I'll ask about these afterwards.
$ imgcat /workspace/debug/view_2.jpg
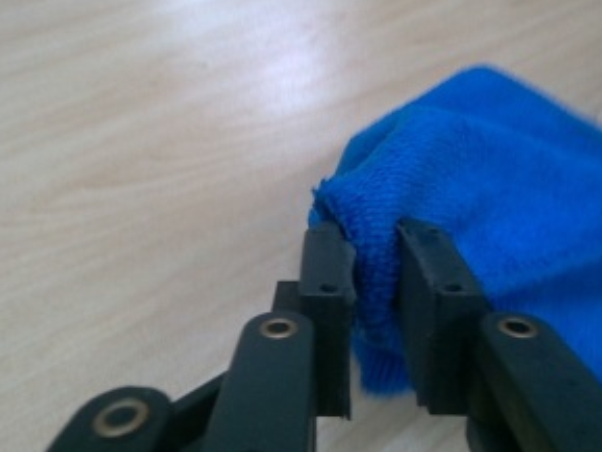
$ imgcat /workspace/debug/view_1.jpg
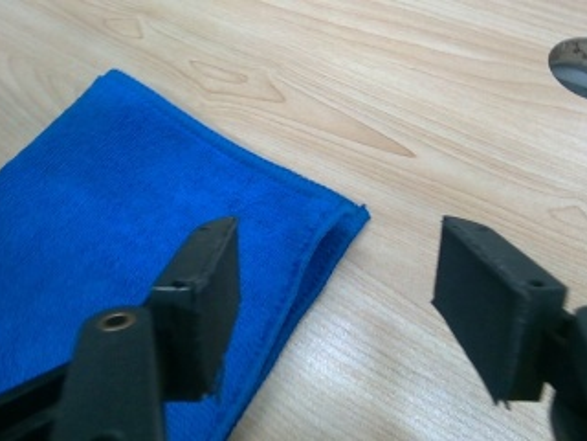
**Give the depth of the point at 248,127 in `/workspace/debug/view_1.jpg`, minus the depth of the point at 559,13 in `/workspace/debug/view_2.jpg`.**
-98 millimetres

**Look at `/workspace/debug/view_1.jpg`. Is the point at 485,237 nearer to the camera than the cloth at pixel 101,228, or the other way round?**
The point at 485,237

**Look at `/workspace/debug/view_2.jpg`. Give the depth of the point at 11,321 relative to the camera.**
165 millimetres

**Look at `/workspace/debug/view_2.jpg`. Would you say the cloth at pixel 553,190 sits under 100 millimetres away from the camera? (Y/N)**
N

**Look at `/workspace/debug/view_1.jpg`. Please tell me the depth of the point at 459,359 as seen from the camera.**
144 millimetres

